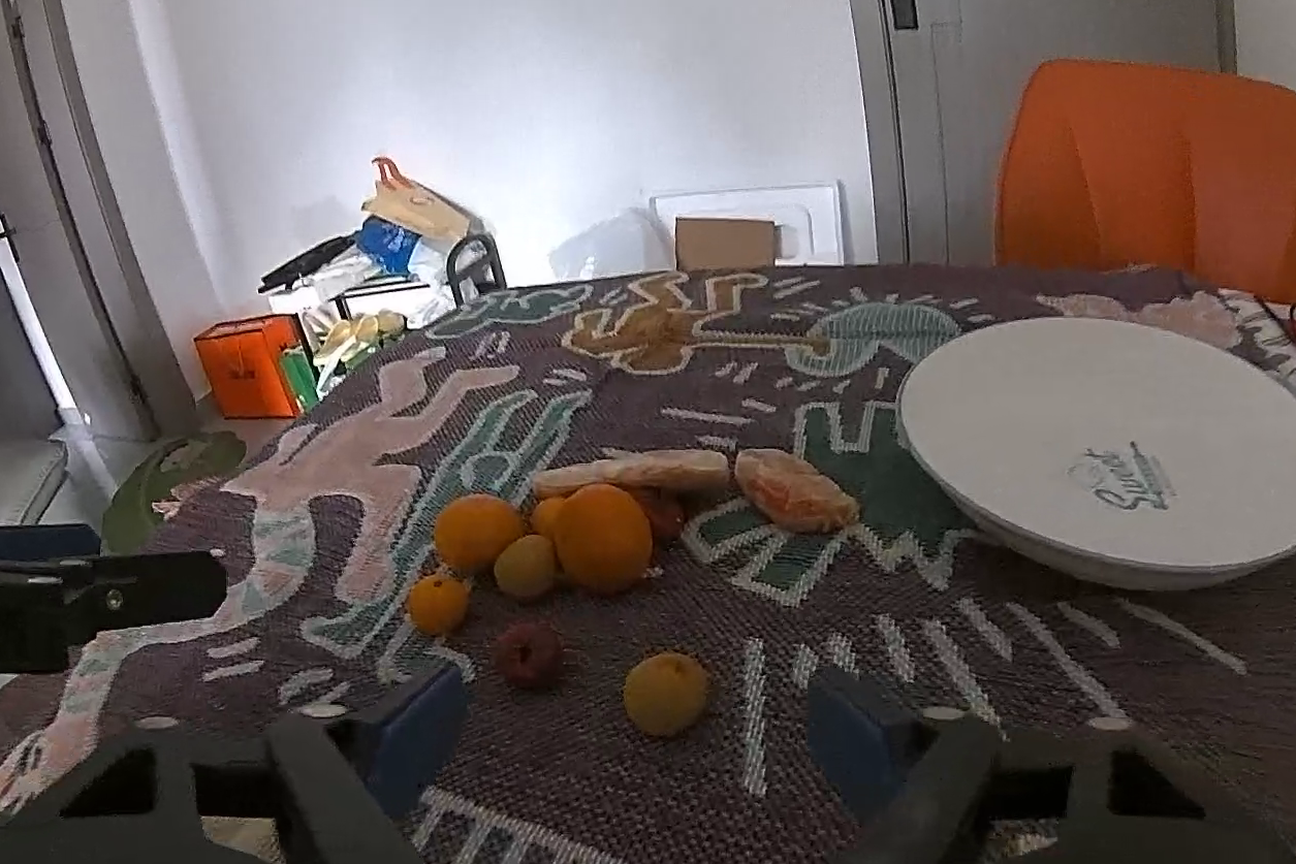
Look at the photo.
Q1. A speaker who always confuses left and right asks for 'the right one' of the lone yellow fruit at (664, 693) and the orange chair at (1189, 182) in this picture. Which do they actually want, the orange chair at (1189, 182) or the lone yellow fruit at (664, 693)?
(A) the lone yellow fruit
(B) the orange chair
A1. A

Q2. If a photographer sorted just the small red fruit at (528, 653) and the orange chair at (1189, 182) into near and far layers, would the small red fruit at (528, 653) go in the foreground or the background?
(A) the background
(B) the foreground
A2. B

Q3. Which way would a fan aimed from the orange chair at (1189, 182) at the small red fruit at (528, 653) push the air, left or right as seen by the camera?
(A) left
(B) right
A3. A

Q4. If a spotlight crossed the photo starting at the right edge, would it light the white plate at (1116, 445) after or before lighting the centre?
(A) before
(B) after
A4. A

